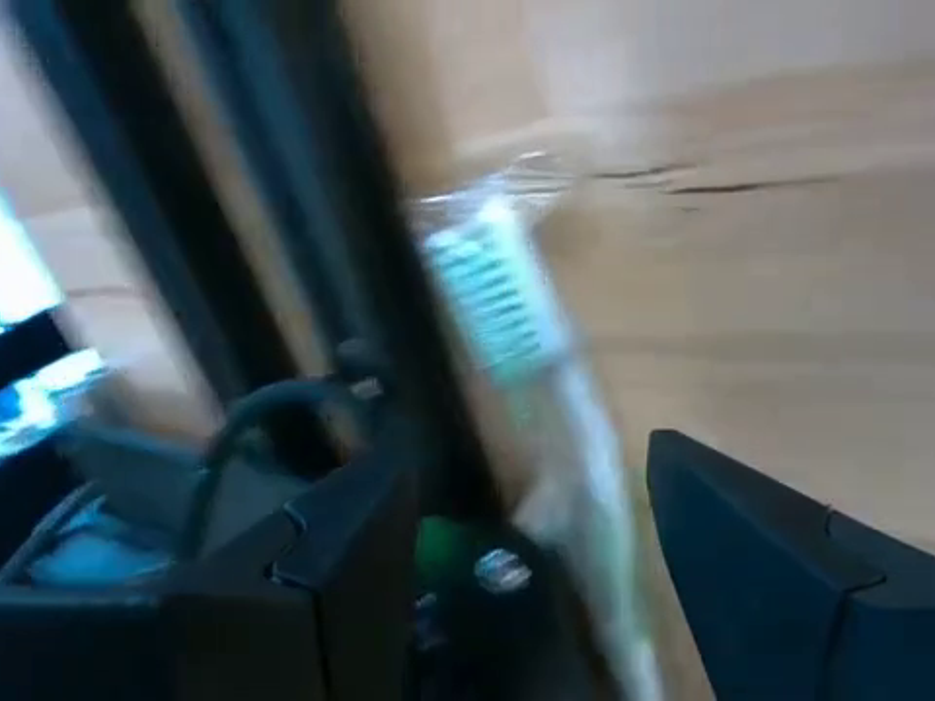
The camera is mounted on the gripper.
Move the end effector until it points at the wrapped green-bristled toothbrush at (x=497, y=293) — how far in each direction, sideways and vertical? Roughly is fine. Answer: Move 0 cm left and 2 cm up.
